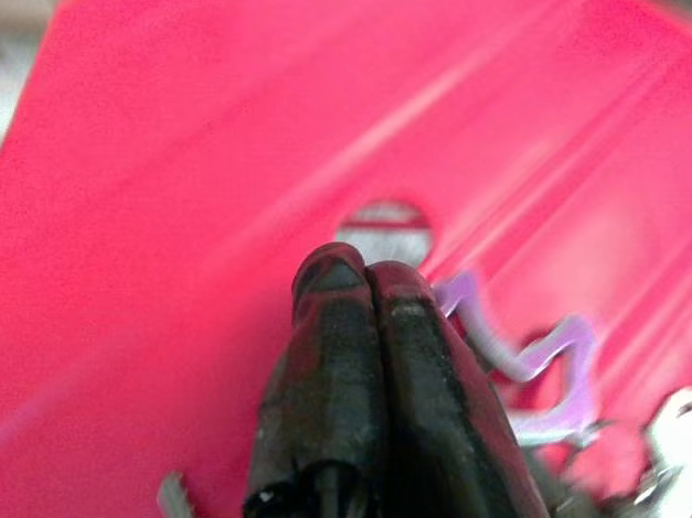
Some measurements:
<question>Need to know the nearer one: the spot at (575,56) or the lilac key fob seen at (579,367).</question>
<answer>The lilac key fob seen at (579,367)</answer>
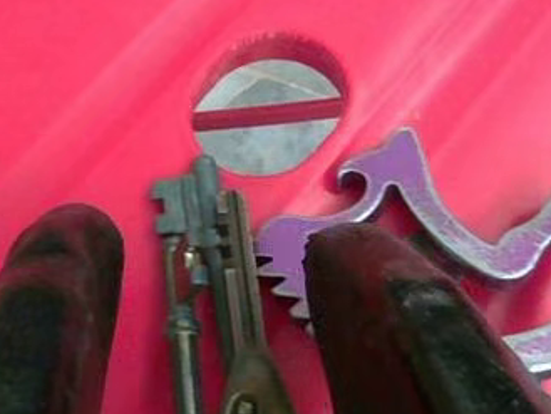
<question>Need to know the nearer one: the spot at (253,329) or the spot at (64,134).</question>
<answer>The spot at (253,329)</answer>
